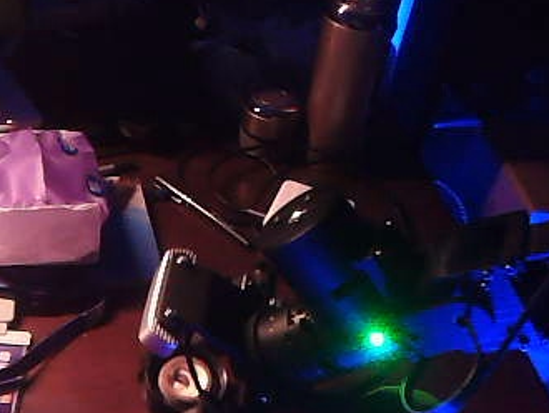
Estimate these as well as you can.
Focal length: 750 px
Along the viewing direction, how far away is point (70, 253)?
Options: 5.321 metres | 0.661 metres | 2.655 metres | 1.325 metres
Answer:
0.661 metres
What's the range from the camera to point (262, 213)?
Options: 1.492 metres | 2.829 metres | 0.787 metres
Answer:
0.787 metres
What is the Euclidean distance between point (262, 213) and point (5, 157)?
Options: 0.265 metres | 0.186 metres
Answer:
0.265 metres
